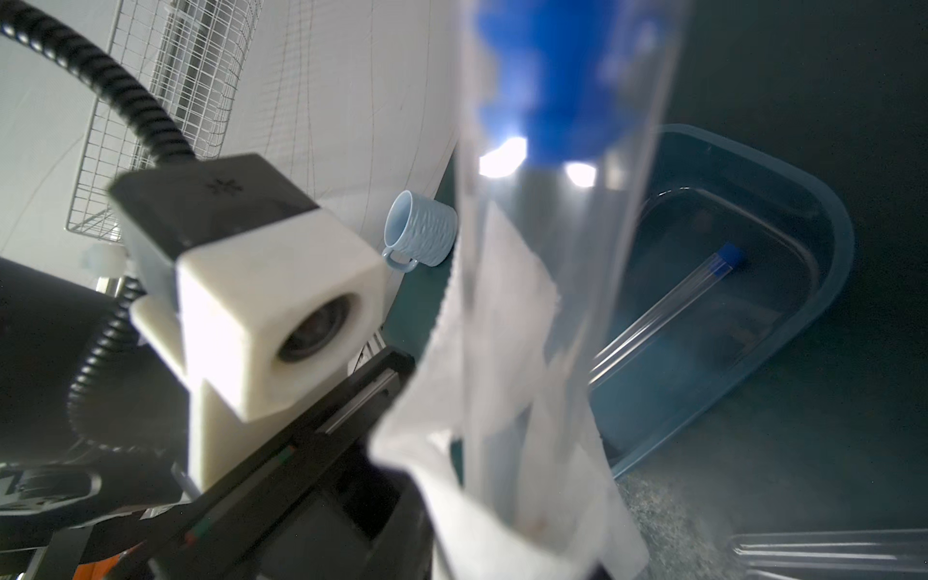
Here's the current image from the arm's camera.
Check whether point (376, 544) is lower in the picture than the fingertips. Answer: yes
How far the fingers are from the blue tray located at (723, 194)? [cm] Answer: 26.4 cm
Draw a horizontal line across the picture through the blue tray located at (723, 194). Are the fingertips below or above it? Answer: below
